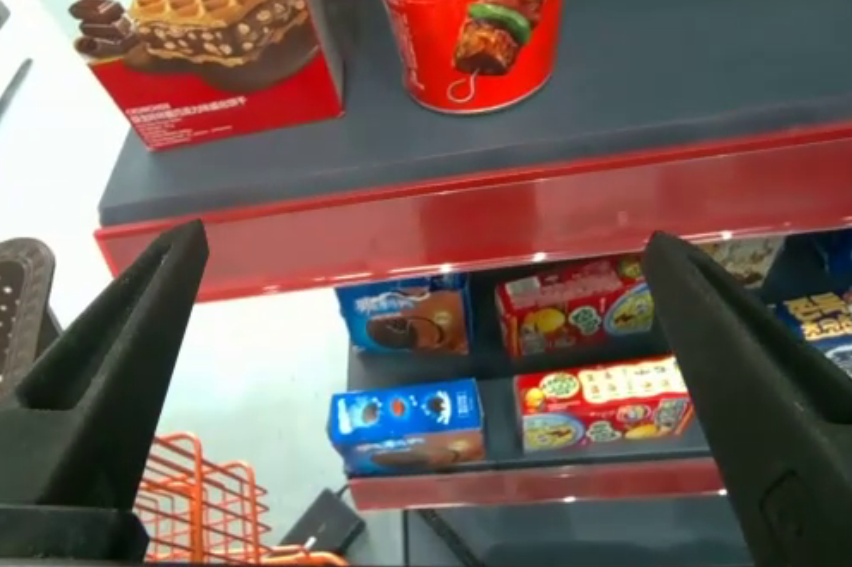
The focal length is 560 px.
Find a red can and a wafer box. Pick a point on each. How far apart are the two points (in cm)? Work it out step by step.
Red can: pixel (473, 11), depth ≈ 20.3 cm
Wafer box: pixel (198, 36), depth ≈ 22.1 cm
Offset in the image plane ≈ 10.6 cm
Depth offset = 22.1 - 20.3 = 1.8 cm
Straight-line distance = sqrt(offset in the image plane^2 + depth offset^2) = sqrt(10.6^2 + 1.8^2) = 10.8 cm
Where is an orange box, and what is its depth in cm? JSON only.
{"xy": [617, 401], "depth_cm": 48.0}
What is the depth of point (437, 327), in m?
0.59
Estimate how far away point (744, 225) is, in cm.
22.1
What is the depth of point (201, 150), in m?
0.26
